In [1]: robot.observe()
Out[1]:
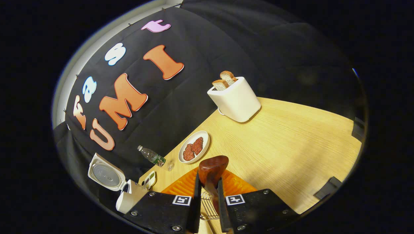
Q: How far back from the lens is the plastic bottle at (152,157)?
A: 16.6 inches
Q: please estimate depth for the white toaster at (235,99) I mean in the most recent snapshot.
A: 12.5 inches
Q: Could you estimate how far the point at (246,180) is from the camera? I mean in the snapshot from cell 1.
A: 7.5 inches
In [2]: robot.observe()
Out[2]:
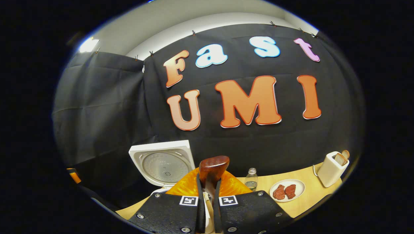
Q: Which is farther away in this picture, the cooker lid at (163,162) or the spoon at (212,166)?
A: the cooker lid
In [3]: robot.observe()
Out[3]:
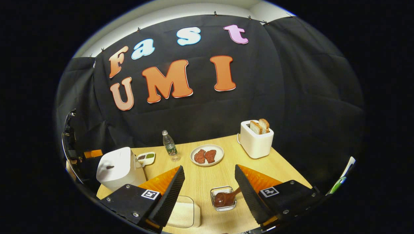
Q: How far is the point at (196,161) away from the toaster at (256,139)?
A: 13.3 inches
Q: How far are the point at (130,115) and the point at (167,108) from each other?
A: 14.6 inches
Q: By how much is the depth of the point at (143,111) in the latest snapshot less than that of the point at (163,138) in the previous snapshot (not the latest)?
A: 5.6 inches
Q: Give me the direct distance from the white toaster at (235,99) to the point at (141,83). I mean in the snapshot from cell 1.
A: 22.6 inches
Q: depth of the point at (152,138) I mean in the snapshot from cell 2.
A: 37.0 inches
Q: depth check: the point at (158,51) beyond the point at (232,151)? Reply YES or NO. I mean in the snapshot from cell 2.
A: YES
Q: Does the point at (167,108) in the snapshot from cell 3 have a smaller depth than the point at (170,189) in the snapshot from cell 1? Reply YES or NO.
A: NO
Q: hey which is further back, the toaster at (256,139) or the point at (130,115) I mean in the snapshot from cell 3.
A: the point at (130,115)
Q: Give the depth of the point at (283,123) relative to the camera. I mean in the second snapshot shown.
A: 18.7 inches
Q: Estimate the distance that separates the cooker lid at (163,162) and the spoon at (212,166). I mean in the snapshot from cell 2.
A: 12.1 inches
